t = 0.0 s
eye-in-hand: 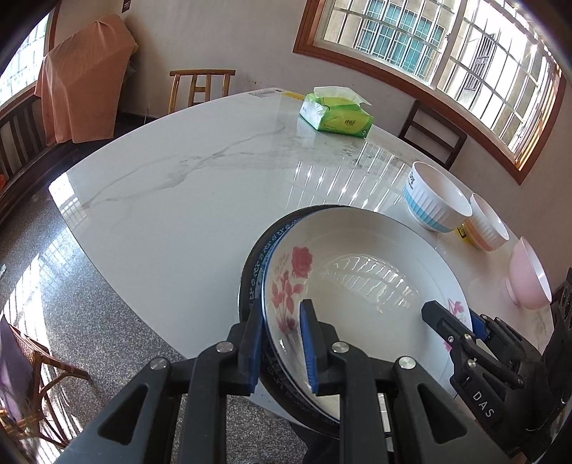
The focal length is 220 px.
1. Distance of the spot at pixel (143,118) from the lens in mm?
About 1525 mm.
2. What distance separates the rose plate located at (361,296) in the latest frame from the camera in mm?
Somewhere near 169 mm.
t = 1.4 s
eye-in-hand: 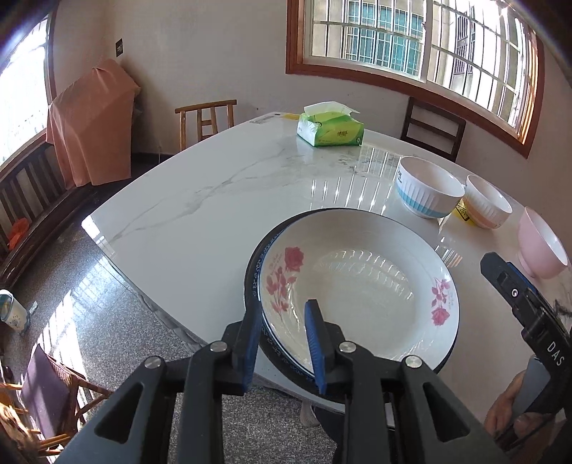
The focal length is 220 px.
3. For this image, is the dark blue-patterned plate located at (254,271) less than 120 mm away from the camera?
No.
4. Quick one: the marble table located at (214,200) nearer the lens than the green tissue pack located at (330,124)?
Yes.
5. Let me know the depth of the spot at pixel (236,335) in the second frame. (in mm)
I'd say 87 mm.
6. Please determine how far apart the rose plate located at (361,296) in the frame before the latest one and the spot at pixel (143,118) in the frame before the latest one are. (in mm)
Just about 2319 mm.
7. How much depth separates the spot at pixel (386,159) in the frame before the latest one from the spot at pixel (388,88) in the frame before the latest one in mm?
About 405 mm.
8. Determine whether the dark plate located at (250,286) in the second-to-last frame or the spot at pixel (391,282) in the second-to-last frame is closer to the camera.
That's the dark plate located at (250,286) in the second-to-last frame.
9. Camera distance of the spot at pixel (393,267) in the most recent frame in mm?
About 201 mm.
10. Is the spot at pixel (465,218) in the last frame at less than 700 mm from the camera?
Yes.
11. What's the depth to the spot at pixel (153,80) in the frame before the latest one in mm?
The depth is 1209 mm.
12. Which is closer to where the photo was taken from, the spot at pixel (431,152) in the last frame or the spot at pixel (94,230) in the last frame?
The spot at pixel (94,230) in the last frame sits closer.
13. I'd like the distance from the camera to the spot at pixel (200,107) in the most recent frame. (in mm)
The depth is 1129 mm.
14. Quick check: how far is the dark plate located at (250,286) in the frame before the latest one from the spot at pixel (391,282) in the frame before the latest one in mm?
128 mm or so.
